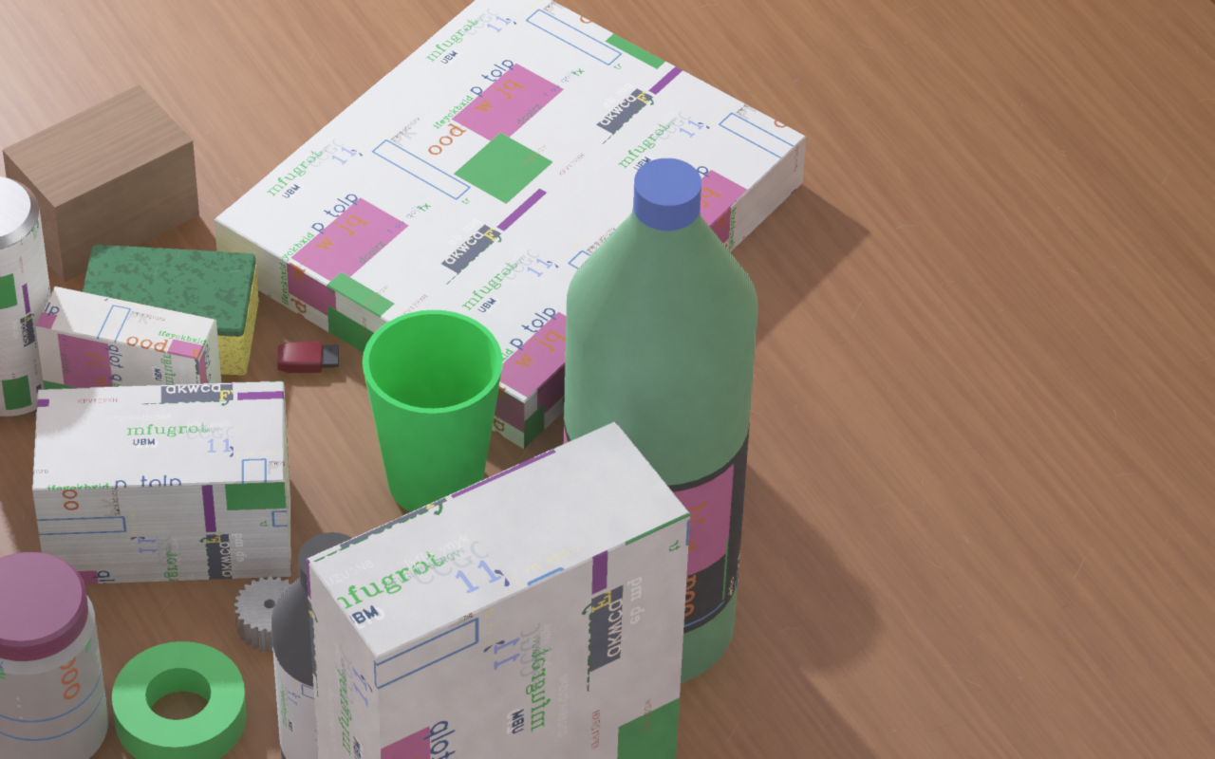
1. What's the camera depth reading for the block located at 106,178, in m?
1.99
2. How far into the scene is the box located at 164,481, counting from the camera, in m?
1.82
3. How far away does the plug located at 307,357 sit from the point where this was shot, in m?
1.97
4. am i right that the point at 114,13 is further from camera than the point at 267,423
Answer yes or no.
Yes.
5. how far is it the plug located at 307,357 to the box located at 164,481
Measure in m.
0.17
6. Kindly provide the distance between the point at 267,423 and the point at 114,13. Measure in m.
0.41
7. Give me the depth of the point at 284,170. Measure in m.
2.02
